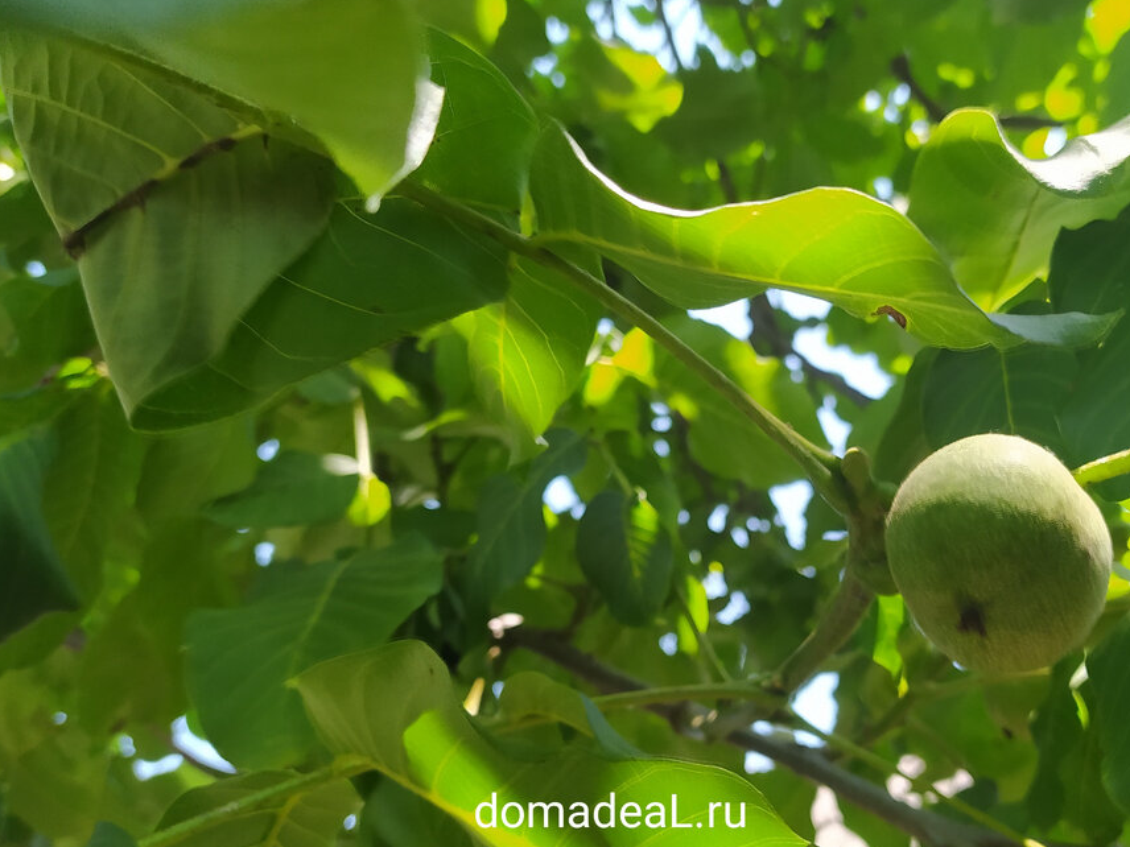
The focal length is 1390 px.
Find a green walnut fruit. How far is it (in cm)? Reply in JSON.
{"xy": [999, 556], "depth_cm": 24.8}
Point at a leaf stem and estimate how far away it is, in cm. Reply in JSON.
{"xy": [659, 333], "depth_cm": 27.7}
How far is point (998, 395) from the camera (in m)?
0.333
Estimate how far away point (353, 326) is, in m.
0.270
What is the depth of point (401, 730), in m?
0.290
